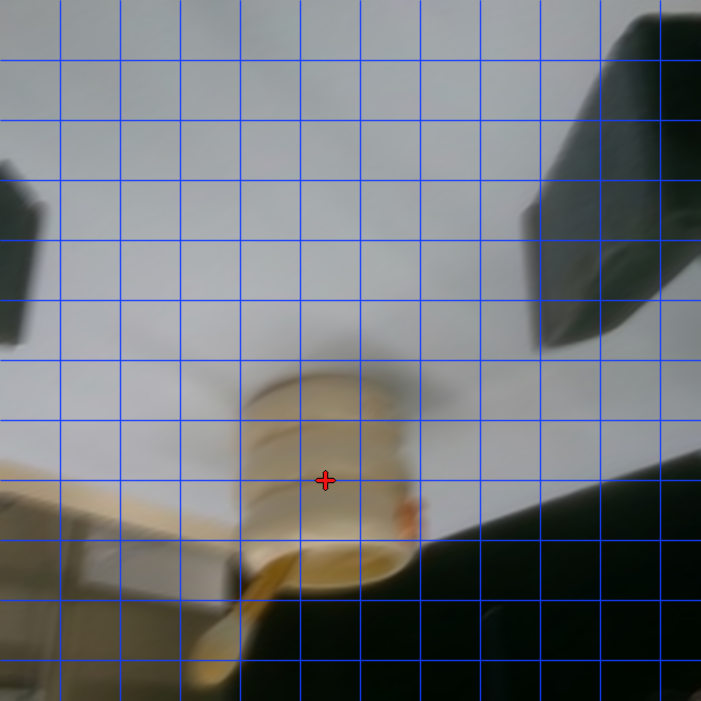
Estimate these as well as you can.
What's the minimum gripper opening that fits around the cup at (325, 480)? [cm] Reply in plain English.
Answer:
For the cup at (325, 480), the width is 9.6 centimeters.
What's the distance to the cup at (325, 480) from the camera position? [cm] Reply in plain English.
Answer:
The camera depth at the cup at (325, 480) is 33.8 centimeters.
